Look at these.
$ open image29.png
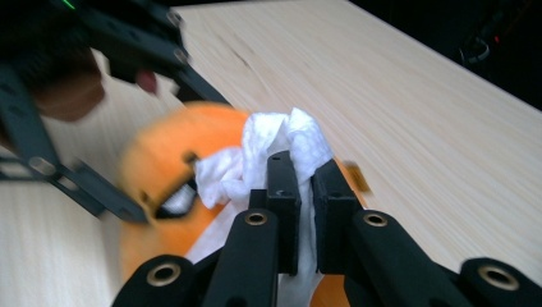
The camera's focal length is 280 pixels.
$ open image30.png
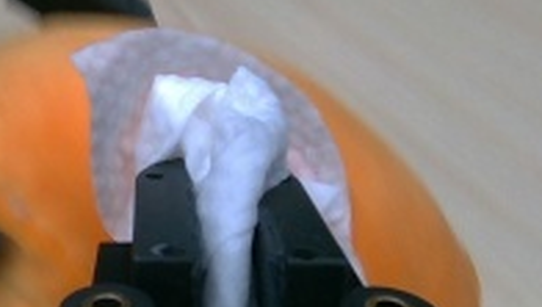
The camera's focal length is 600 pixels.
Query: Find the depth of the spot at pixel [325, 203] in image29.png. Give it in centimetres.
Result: 7.5
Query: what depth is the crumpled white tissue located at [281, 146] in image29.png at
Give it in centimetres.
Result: 10.7
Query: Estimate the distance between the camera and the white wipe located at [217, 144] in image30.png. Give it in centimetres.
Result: 9.3
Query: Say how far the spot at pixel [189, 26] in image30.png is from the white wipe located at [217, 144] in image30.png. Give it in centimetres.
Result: 23.7
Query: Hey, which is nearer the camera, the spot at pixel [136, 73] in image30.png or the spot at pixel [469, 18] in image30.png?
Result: spot at pixel [136, 73] in image30.png
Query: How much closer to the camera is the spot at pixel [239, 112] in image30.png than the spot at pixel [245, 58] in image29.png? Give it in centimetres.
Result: 28.3
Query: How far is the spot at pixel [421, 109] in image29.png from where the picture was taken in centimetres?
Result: 35.1
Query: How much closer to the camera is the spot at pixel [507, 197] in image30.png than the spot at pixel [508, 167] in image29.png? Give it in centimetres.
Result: 4.1
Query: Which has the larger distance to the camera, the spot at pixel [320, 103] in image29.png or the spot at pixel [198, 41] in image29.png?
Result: spot at pixel [198, 41] in image29.png
